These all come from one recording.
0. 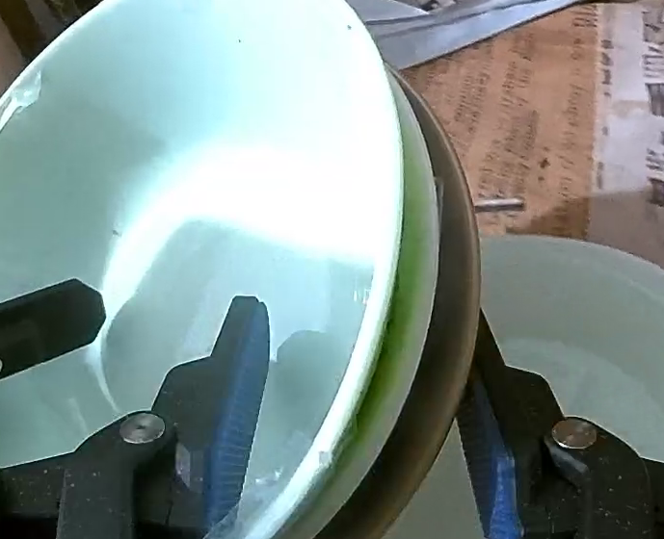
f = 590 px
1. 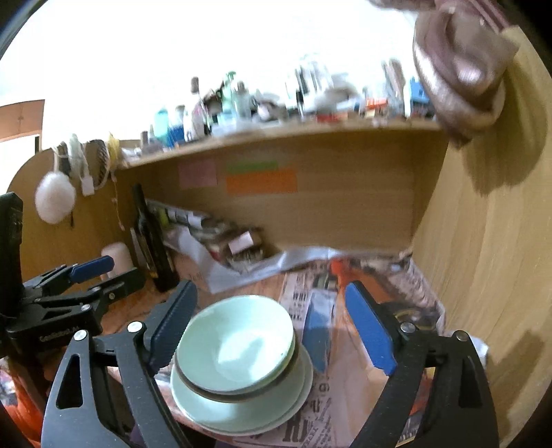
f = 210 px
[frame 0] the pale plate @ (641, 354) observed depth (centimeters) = 17.6
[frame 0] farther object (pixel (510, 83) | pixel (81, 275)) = pixel (510, 83)
